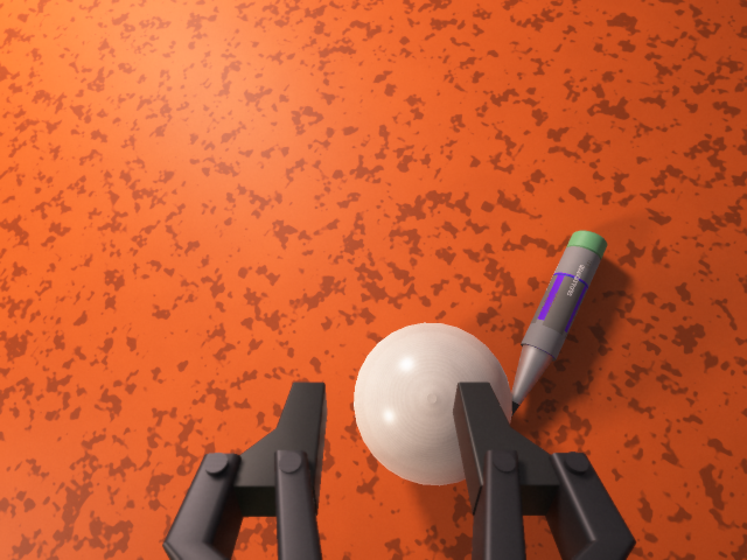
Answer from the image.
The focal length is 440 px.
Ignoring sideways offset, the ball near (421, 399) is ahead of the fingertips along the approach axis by 0.032 meters.
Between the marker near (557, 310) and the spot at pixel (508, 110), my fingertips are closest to the marker near (557, 310).
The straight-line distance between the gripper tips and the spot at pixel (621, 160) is 0.221 meters.
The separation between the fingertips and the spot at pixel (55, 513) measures 0.233 meters.
